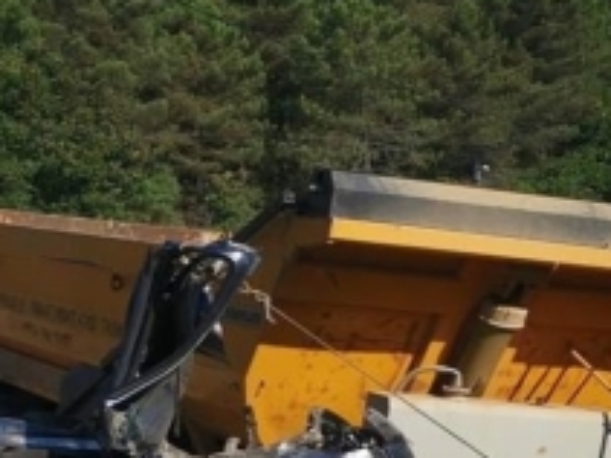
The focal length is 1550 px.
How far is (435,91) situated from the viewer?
160 feet

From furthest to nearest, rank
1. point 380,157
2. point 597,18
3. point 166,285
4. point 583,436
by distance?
point 597,18
point 380,157
point 583,436
point 166,285

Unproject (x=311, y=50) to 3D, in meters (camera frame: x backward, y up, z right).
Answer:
(-44.30, 5.04, 0.14)

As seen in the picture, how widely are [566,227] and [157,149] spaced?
1349 inches

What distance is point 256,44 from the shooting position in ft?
149

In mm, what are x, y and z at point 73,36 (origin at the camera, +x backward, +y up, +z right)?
(-41501, 5176, -6228)

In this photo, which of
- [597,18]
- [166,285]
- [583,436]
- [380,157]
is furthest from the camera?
[597,18]

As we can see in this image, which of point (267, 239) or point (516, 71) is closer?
point (267, 239)

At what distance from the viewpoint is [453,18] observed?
50728 mm

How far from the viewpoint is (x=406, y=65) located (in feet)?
154

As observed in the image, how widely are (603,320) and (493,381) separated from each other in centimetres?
60

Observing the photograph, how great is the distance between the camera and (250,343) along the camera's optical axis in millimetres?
6551

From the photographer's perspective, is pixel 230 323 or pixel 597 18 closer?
pixel 230 323

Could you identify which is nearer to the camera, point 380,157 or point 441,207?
point 441,207

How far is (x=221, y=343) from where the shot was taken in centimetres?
663

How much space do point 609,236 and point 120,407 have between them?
2558mm

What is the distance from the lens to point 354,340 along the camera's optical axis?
683 centimetres

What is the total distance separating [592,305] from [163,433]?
2438 millimetres

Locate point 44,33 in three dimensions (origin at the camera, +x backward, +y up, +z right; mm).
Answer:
(-42036, 5329, -7104)

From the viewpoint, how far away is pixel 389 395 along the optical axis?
657 centimetres

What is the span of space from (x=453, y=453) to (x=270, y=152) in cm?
3680

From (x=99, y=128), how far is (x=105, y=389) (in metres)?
34.2

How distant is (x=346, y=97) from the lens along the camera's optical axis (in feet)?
146
